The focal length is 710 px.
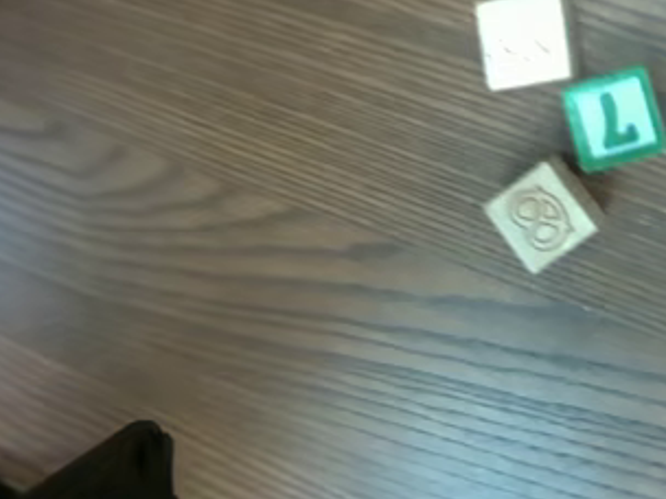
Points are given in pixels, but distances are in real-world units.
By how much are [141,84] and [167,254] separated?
0.260 ft

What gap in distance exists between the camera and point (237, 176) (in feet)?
1.067

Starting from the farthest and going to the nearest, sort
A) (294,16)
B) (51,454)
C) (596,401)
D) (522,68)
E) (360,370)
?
(51,454), (360,370), (294,16), (596,401), (522,68)

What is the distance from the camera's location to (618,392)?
0.269 meters

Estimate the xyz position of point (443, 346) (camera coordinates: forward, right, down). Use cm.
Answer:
(29.8, 4.7, 4.1)

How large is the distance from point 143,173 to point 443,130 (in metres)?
0.148

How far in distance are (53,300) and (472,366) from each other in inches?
8.57

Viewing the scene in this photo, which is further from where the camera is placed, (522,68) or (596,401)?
(596,401)

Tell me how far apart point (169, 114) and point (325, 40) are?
8.4cm

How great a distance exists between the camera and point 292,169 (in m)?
0.313

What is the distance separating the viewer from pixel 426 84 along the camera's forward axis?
0.278 m

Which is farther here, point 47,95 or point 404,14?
point 47,95

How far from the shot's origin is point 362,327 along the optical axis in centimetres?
31.3

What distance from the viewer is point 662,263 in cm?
25.1

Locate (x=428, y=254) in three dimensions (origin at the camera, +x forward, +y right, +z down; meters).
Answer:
(0.293, 0.040, 0.002)

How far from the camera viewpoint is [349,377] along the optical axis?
321 millimetres

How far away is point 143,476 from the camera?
0.293ft

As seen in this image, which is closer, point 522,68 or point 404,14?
point 522,68

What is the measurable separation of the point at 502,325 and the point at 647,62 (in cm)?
11.7

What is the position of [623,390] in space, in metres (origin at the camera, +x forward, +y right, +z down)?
(0.268, 0.114, 0.056)

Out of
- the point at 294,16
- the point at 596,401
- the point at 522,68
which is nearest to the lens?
the point at 522,68

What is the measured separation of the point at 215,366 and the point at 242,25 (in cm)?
15.7

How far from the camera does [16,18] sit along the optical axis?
1.187 feet
